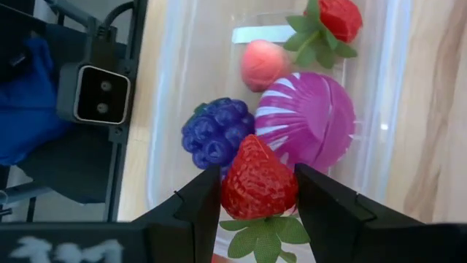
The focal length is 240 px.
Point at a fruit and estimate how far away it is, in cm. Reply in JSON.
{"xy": [220, 124], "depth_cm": 12.6}
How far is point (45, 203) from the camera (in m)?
1.541
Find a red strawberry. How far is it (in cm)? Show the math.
Pixel: (260, 185)
Edges: (227, 211), (280, 161)
Span in pixels = sqrt((280 - 227)^2 + (211 - 161)^2) = 73 px
True span ≈ 2.9 cm
Distance = focal length * true span / span in pixels = 240 * 2.9 / 73 = 9.5 cm
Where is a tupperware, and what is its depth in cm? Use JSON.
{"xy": [211, 26], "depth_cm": 18.9}
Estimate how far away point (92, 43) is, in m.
0.189
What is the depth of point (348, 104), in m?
0.111
